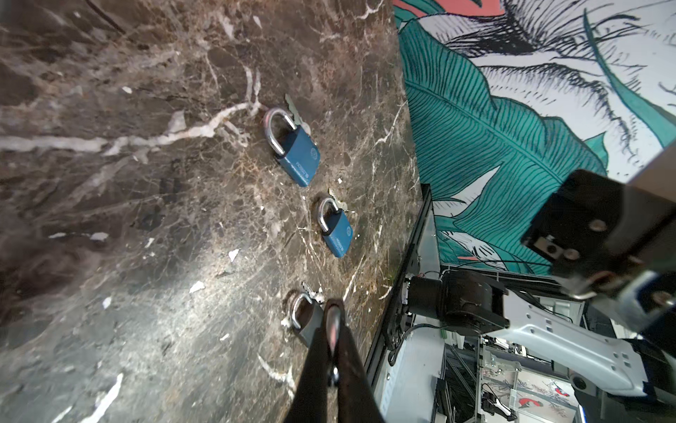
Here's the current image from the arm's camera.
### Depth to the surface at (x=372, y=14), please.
0.354m

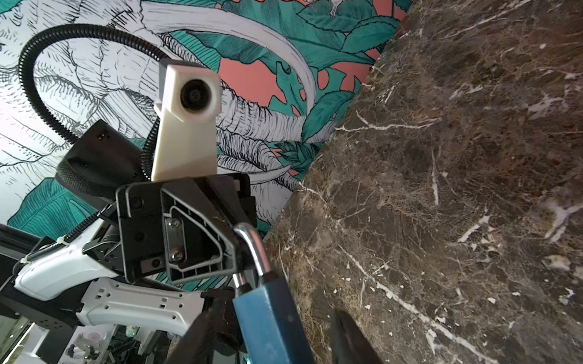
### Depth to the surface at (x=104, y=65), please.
0.535m

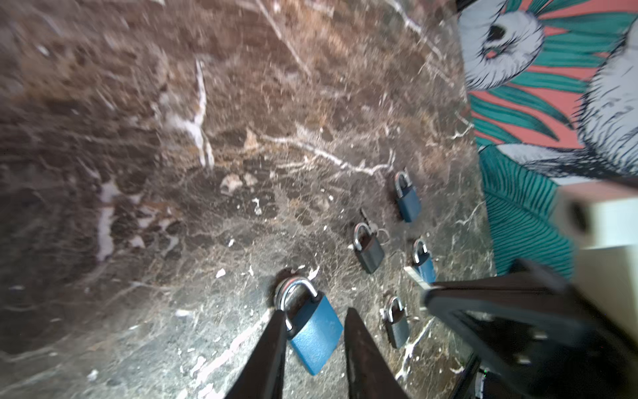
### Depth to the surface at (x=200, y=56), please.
0.160m

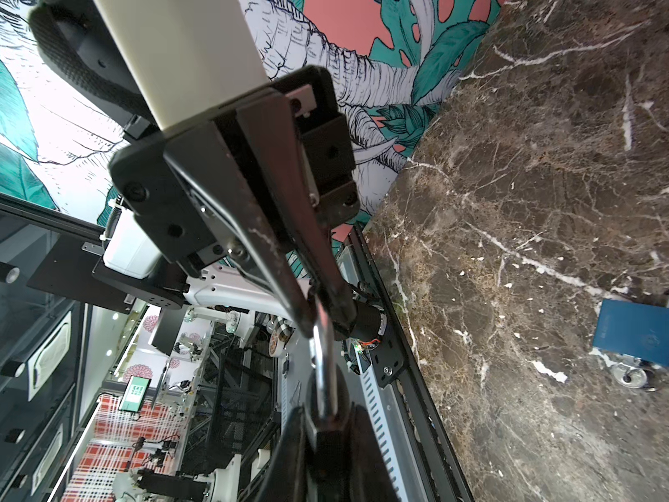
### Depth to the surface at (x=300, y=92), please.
0.127m

